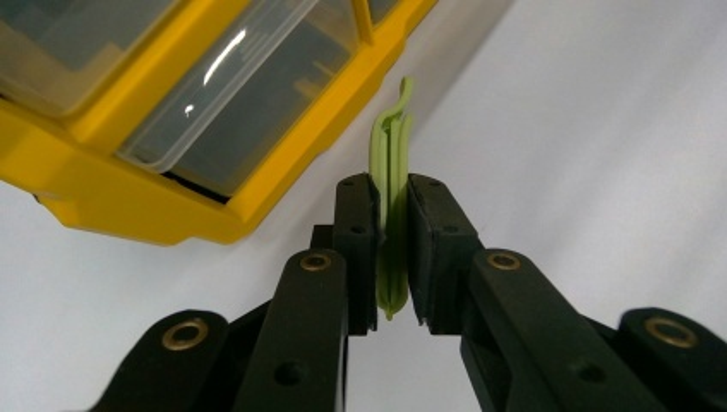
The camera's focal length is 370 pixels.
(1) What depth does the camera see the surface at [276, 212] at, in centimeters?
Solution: around 21.7 cm
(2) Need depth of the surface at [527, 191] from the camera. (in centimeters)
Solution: around 19.9 cm
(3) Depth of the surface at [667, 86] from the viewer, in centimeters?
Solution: around 20.2 cm
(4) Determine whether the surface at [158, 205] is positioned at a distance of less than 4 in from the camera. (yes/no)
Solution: no
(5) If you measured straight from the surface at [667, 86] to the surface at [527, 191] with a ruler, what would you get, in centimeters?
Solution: around 9.8 cm
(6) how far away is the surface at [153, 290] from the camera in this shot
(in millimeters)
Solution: around 216 mm
